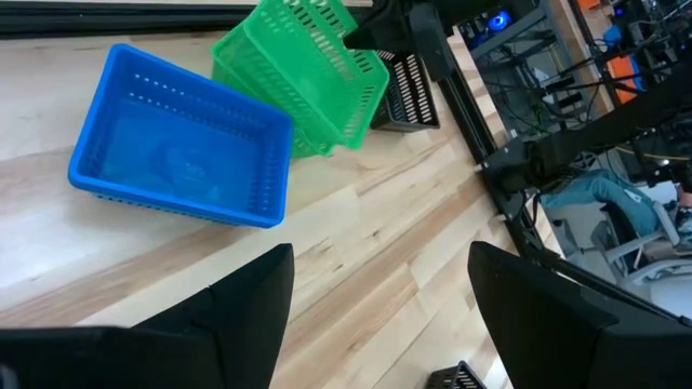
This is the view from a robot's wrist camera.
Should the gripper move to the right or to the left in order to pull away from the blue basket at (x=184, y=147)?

Right.

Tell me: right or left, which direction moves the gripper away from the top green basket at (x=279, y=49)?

Right.

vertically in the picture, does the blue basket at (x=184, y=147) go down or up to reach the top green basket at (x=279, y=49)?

Up.

